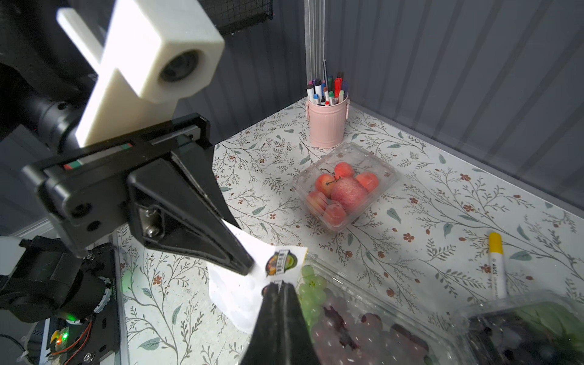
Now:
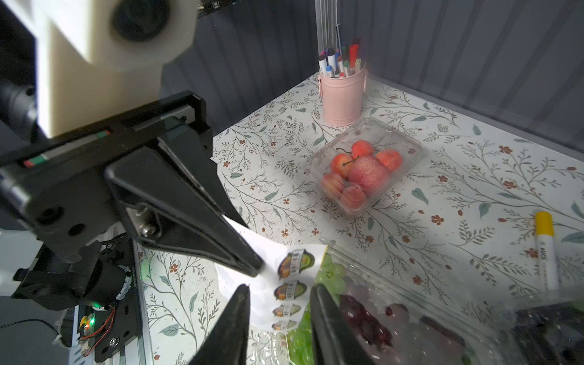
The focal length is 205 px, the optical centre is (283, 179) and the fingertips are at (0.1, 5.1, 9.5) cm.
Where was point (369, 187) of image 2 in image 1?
[349, 206]
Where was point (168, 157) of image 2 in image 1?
[179, 168]
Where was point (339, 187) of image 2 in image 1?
[322, 205]
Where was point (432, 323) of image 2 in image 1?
[402, 330]
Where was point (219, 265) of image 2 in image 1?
[213, 266]
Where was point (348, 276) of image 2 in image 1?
[328, 288]
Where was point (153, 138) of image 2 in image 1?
[168, 151]
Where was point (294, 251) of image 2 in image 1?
[280, 251]
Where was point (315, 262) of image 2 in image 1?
[297, 262]
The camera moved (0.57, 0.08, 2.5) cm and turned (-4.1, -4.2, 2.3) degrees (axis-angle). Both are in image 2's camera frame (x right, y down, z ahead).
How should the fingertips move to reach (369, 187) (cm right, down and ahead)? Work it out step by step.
Match in image 1: (349, 206)
Lens distortion: small
Corrected for the turn = (349, 206) rotated by (4.1, 4.2, -2.3) degrees = (366, 189)
Disparity in x = 366 − 369 = -3 px, too small to triangulate
Depth by eye ≈ 31.4 cm
Right of the camera = (x − centre x) × depth / focal length = (369 − 283) × 31.4 / 205 = 13.2 cm
Down from the camera = (y − centre y) × depth / focal length = (187 − 179) × 31.4 / 205 = 1.2 cm
From the fingertips = (right, down, depth) − fingertips = (13.2, 1.2, 31.4) − (0.1, 5.1, 9.5) = (13.1, -3.9, 21.9) cm
Between the fingers? no
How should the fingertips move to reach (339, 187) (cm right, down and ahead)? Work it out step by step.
Match in image 1: (322, 205)
Lens distortion: small
Corrected for the turn = (322, 205) rotated by (4.1, 4.2, -2.3) degrees = (338, 189)
Disparity in y = 189 − 187 = 2 px, too small to triangulate
Depth by eye ≈ 32.2 cm
Right of the camera = (x − centre x) × depth / focal length = (339 − 283) × 32.2 / 205 = 8.8 cm
Down from the camera = (y − centre y) × depth / focal length = (187 − 179) × 32.2 / 205 = 1.3 cm
From the fingertips = (right, down, depth) − fingertips = (8.8, 1.3, 32.2) − (0.1, 5.1, 9.5) = (8.7, -3.8, 22.7) cm
Between the fingers? no
